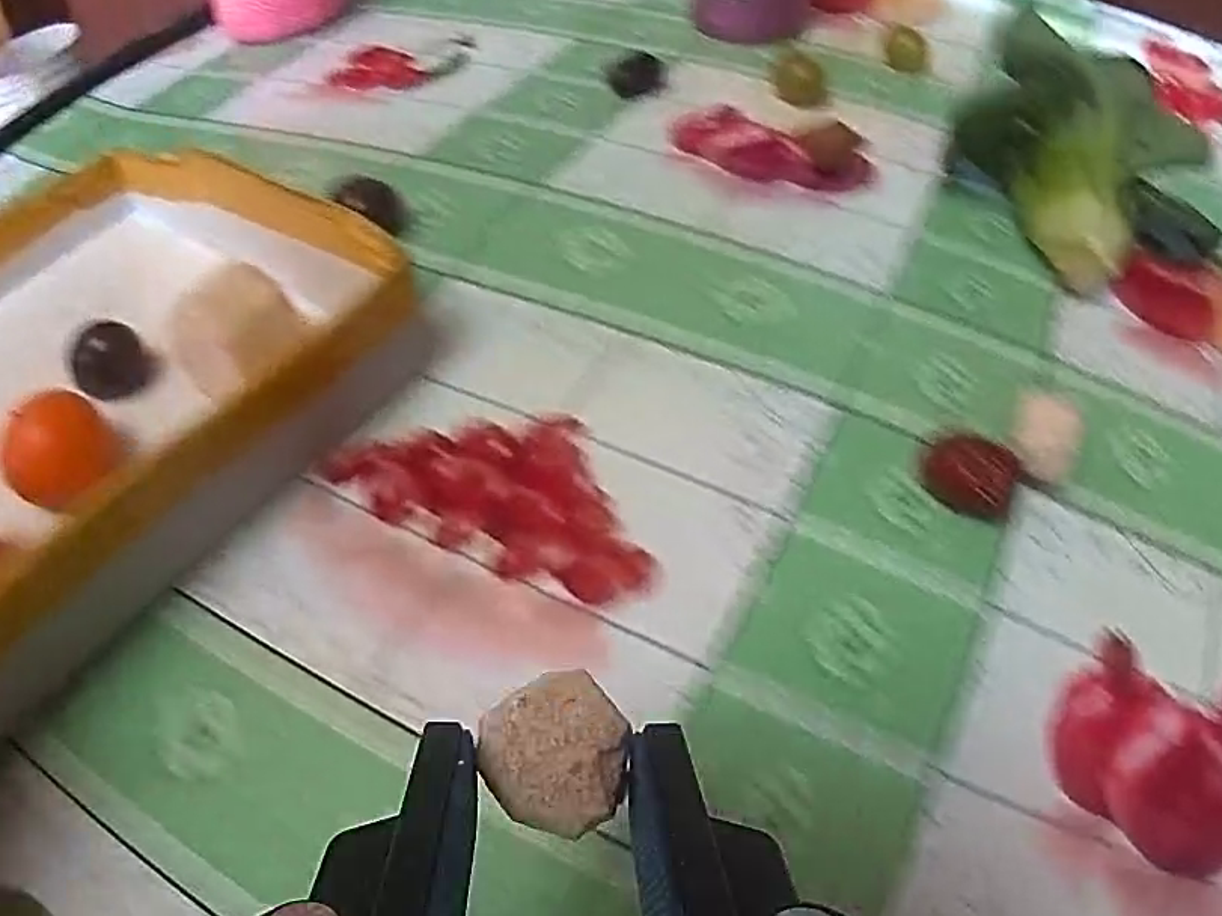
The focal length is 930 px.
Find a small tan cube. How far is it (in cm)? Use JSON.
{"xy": [552, 769], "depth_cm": 11.9}
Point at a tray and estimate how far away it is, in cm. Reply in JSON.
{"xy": [308, 229], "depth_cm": 27.0}
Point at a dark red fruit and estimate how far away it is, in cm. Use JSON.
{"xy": [968, 470], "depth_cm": 22.2}
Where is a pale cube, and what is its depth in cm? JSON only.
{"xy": [1046, 425], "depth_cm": 22.4}
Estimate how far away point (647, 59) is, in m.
0.379
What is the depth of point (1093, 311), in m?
0.286
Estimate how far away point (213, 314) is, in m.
0.253
